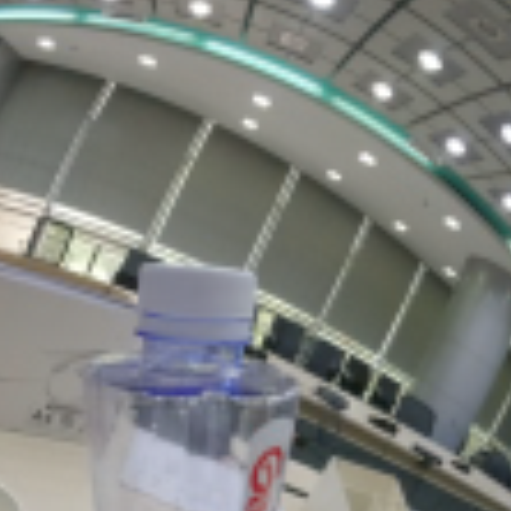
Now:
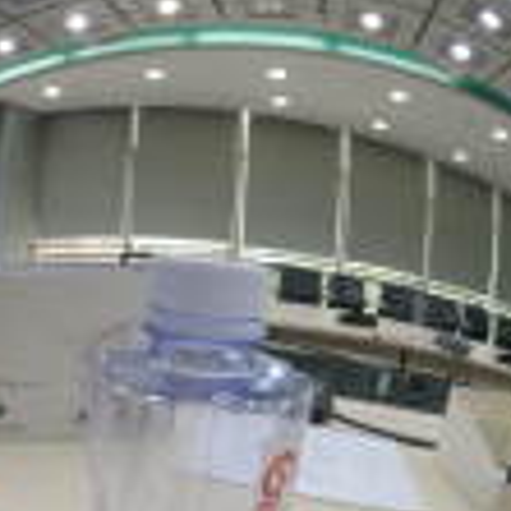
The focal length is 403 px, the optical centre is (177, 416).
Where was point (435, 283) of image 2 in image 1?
[327, 328]
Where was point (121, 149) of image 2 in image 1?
[80, 117]
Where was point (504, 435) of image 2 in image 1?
[365, 502]
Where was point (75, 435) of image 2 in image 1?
[29, 429]
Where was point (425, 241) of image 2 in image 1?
[333, 289]
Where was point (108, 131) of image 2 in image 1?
[75, 96]
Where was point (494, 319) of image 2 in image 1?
[376, 377]
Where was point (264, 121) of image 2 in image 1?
[223, 135]
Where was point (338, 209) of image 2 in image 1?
[259, 236]
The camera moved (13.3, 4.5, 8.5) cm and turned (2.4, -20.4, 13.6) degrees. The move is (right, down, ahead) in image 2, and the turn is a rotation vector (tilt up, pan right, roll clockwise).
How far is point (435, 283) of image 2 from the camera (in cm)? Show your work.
In image 1: (327, 328)
Lens distortion: too large to triangulate
Estimated depth: about 455.4 cm
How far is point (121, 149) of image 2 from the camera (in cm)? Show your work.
In image 1: (80, 117)
Lens distortion: too large to triangulate
Estimated depth: about 426.5 cm
